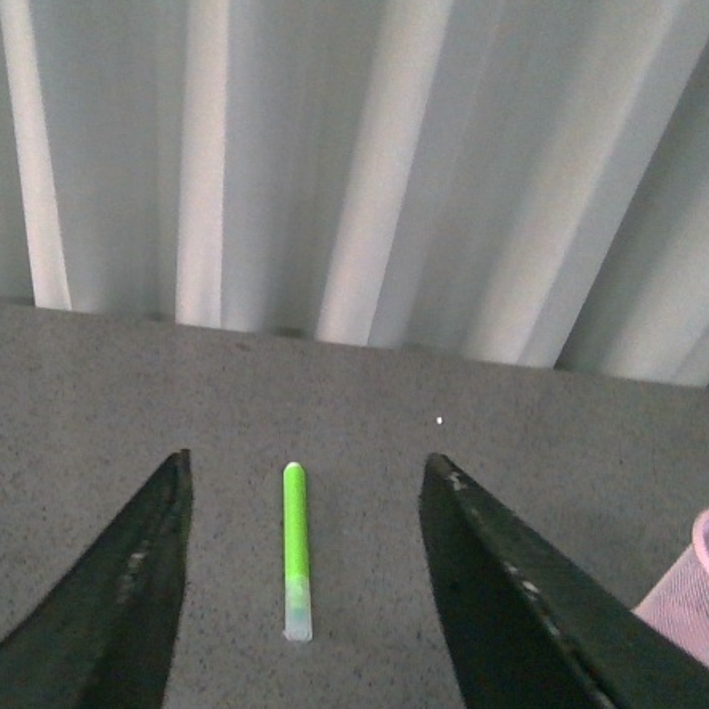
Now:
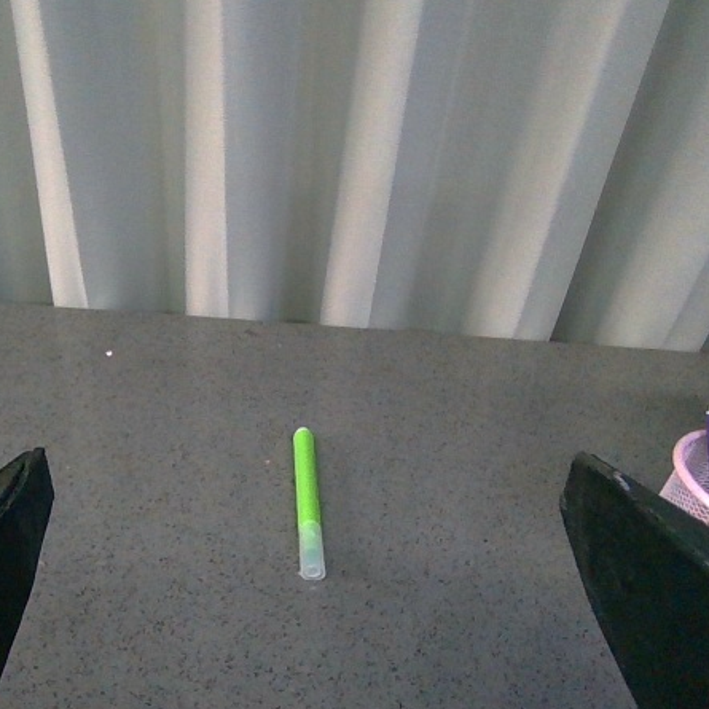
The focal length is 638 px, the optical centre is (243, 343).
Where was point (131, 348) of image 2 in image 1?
[115, 359]
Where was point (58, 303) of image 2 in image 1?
[39, 303]
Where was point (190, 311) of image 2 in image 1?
[179, 319]
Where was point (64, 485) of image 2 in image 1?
[37, 519]
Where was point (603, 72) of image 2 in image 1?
[637, 94]
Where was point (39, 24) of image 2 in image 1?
[25, 7]
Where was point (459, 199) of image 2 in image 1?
[471, 217]
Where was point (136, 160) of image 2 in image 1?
[128, 157]
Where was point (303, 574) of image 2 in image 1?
[288, 634]
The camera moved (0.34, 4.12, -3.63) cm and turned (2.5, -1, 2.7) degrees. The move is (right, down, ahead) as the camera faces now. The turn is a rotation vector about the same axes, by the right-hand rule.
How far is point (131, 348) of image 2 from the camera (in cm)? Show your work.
Match in image 1: (115, 359)
Lens distortion: small
Corrected for the turn = (115, 359) rotated by (-2.5, 1, -2.7) degrees = (128, 393)
Shift in y = 393 - 348 = 45 px
Pixels from centre = 393 - 343 = 50 px
Depth = (focal length * move down - pixels from centre * move ahead) / shift = (638 * 4.12 - 50 * (-3.63)) / 45 = (2628.56 - (-181.5)) / 45 = 2810.06 / 45 = 62.4 cm
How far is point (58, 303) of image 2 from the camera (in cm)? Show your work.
Match in image 1: (39, 303)
Lens distortion: small
Corrected for the turn = (39, 303) rotated by (-2.5, 1, -2.7) degrees = (51, 340)
Shift in y = 340 - 303 = 37 px
Pixels from centre = 340 - 343 = -3 px
Depth = (focal length * move down - pixels from centre * move ahead) / shift = (638 * 4.12 - (-3) * (-3.63)) / 37 = (2628.56 - 10.89) / 37 = 2617.67 / 37 = 70.7 cm
